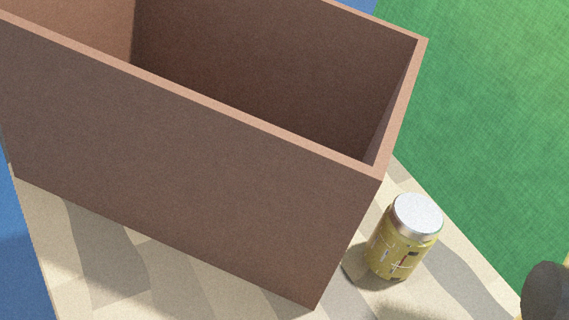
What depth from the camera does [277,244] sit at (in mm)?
491

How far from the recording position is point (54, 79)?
1.489ft

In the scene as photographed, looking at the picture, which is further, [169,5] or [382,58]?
[169,5]

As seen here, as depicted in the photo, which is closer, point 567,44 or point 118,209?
point 118,209

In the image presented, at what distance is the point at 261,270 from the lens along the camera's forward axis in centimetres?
52.9

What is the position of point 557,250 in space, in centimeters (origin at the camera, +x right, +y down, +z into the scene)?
(47.2, 15.6, 82.9)

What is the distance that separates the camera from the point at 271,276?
53.0 centimetres

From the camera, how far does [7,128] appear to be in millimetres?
529

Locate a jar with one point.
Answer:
(403, 236)

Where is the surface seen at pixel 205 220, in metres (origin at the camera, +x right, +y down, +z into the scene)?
(-0.081, 0.062, 0.508)

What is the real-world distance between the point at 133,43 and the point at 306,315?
0.438m

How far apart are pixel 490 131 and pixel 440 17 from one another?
0.236m

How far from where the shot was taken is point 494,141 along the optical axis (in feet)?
2.911

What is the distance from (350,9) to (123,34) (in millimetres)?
303

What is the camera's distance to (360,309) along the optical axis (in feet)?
1.827

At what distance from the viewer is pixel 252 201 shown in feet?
1.517

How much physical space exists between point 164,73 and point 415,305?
47.9cm

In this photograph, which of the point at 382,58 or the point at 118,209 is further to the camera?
the point at 382,58
